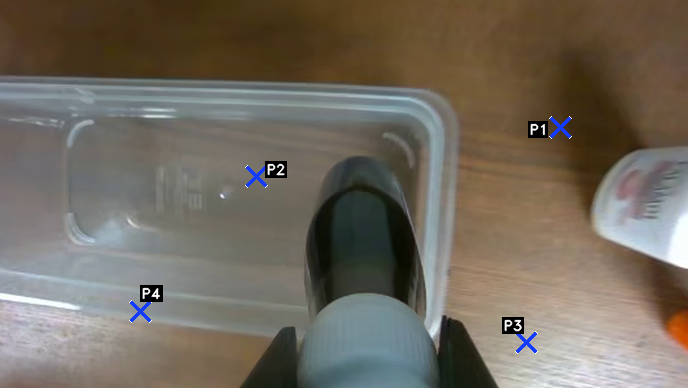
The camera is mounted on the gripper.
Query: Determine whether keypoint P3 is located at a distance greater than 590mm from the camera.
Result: No
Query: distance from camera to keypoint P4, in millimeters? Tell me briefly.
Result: Looks like 351mm.
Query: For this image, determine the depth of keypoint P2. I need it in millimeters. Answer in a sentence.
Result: Keypoint P2 sits about 325mm away.
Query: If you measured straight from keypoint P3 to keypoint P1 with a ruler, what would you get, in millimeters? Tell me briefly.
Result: Estimated: 156mm.
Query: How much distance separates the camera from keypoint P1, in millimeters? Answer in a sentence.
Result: It's about 289mm away.
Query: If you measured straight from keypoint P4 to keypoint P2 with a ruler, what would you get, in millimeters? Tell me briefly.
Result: 155mm
